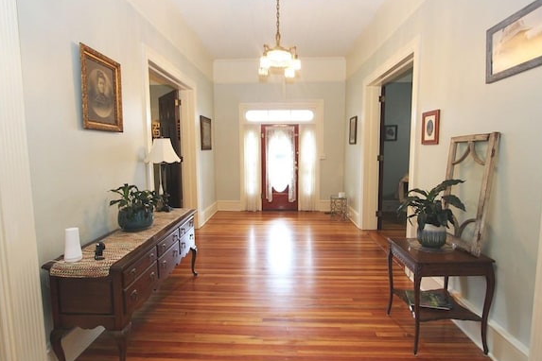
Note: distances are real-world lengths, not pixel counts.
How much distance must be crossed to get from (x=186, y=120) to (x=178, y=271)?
2.45m

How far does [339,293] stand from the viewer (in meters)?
2.69

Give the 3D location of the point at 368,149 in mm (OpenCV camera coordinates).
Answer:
(1570, -498, 4597)

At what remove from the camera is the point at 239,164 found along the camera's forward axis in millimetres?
6135

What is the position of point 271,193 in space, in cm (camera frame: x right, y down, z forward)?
(-1, 28, 626)

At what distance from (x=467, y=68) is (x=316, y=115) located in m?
3.96

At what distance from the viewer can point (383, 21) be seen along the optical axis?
3695 mm

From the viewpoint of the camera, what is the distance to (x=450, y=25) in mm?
2314

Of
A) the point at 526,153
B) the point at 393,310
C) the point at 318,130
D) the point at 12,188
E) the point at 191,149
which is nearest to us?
the point at 12,188

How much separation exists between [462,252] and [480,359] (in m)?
0.68

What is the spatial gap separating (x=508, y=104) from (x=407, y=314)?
1.72 metres

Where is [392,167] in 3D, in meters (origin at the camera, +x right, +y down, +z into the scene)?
(2.62, -0.28, 6.18)

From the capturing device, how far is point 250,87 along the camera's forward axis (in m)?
5.95

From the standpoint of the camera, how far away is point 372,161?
4.62 m

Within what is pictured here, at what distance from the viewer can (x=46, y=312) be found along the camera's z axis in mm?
1644

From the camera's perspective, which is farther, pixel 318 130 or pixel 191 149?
pixel 318 130

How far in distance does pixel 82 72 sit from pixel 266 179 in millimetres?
4519

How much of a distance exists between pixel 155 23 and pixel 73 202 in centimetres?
227

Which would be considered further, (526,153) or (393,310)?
(393,310)

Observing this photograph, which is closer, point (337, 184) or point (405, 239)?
point (405, 239)

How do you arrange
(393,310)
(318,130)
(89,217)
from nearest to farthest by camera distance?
(89,217)
(393,310)
(318,130)

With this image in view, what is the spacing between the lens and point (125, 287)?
5.34 feet

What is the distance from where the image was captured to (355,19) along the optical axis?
4077 millimetres
